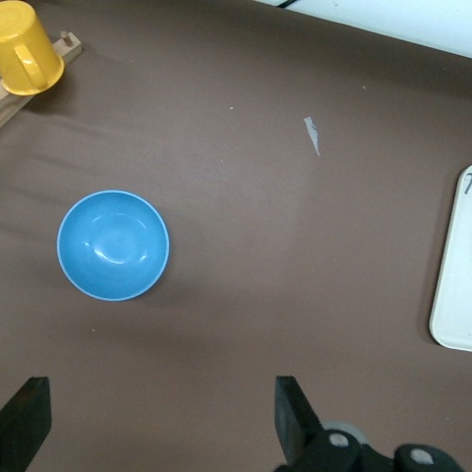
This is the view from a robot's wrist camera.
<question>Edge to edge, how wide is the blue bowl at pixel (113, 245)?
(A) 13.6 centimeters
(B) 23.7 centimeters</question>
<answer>(A)</answer>
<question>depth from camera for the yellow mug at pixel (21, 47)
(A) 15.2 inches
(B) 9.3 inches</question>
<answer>(A)</answer>
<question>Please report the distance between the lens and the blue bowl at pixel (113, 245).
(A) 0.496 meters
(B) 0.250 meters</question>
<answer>(A)</answer>
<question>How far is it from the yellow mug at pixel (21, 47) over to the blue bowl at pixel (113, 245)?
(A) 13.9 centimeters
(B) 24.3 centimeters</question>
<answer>(B)</answer>
